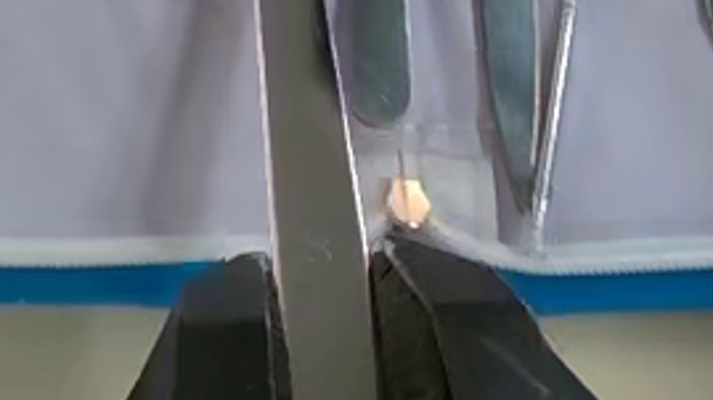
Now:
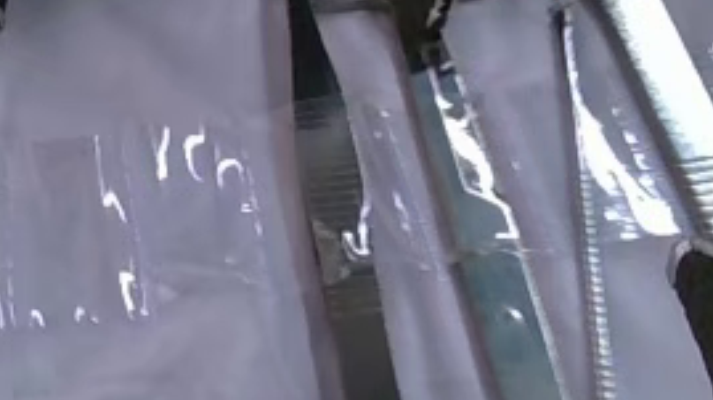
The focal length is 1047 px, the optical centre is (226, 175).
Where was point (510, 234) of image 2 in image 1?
out of view
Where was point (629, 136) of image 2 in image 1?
out of view
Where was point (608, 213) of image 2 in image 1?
out of view
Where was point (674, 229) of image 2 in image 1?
out of view
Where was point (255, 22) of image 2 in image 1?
out of view
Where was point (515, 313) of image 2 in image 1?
out of view
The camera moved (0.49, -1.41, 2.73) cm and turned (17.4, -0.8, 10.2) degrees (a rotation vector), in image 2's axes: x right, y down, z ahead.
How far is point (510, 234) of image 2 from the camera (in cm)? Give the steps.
In image 1: out of view, so can't triangulate
Depth ~ 14.7 cm
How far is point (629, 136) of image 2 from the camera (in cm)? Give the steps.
In image 1: out of view, so can't triangulate
Depth ~ 15.5 cm
